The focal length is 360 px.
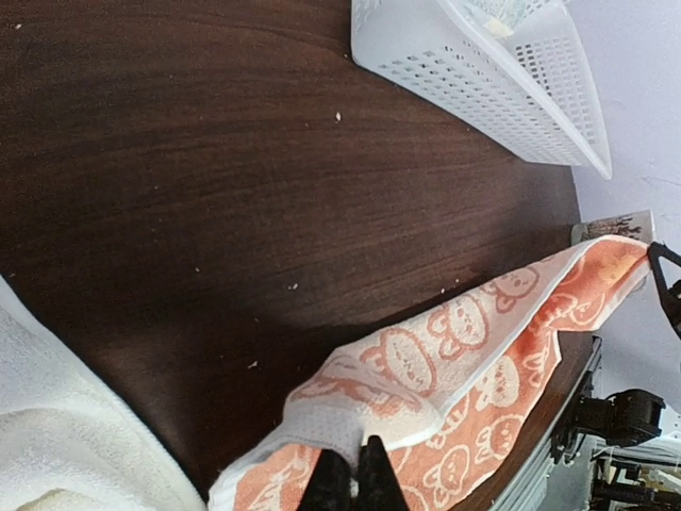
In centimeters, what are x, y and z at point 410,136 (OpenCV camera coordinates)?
(4.6, -9.9, 25.9)

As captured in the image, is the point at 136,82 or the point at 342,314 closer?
the point at 136,82

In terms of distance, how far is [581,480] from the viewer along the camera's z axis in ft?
1.88

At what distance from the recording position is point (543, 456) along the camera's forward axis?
413mm

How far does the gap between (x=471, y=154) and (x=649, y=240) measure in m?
0.32

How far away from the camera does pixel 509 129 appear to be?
0.28 metres

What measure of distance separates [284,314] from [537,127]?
0.811 ft

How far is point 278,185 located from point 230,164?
29 mm

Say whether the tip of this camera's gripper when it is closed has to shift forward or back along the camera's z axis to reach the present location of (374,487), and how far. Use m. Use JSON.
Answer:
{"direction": "back", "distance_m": 0.026}

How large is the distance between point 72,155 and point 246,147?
90 millimetres

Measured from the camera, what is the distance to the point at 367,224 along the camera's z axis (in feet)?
0.75

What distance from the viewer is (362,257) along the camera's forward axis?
224mm

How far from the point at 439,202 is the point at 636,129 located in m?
0.52

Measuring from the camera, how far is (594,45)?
0.47 m

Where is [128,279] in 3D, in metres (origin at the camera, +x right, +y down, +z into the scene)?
(-0.098, 0.006, 0.139)

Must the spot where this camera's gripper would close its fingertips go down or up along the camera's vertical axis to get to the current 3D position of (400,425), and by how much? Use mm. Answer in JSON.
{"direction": "down", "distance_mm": 24}

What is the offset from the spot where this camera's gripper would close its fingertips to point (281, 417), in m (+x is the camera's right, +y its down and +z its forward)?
(-0.038, 0.030, 0.089)

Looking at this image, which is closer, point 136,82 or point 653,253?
point 136,82

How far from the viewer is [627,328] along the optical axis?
22.36 inches

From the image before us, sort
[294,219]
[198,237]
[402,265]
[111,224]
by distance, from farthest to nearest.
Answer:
1. [402,265]
2. [294,219]
3. [198,237]
4. [111,224]

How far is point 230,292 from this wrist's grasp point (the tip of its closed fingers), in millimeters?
105

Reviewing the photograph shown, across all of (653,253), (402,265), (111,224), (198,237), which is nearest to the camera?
(111,224)

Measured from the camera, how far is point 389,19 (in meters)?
0.17

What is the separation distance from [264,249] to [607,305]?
0.30m

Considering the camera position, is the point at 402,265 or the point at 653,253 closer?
the point at 402,265

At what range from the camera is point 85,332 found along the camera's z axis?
0.12 metres

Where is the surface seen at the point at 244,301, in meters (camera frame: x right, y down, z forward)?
(-0.053, 0.018, 0.174)
